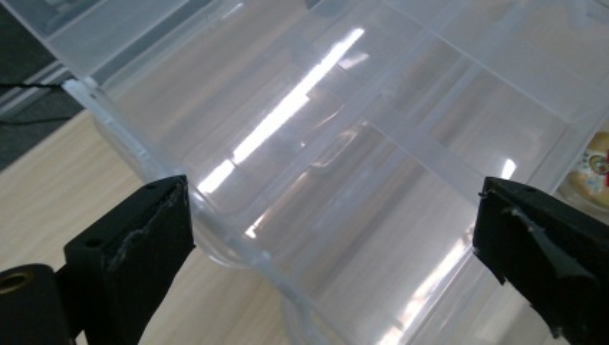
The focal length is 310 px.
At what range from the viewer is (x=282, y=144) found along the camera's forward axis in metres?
0.291

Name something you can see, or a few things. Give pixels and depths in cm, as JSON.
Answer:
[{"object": "tin", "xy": [592, 168], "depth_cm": 26.3}]

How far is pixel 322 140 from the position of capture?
0.967ft

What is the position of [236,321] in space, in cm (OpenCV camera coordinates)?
(-5.5, 12.0, 25.1)

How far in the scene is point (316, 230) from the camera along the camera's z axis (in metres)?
0.272

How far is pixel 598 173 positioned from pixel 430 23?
8.45 inches

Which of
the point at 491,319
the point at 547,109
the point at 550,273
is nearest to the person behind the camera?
the point at 550,273

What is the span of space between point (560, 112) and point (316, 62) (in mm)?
252

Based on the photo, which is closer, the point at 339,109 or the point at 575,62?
the point at 339,109

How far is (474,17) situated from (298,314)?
0.363m

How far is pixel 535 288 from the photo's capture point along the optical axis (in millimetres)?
72

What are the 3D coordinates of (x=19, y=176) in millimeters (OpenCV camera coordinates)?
(-264, 3, 287)

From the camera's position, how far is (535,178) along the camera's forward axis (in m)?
0.289

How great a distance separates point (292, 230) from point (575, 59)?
0.354 metres

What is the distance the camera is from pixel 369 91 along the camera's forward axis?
314 mm

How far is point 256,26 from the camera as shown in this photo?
13.05 inches

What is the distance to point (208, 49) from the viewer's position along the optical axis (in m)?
0.320

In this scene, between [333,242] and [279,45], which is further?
[279,45]
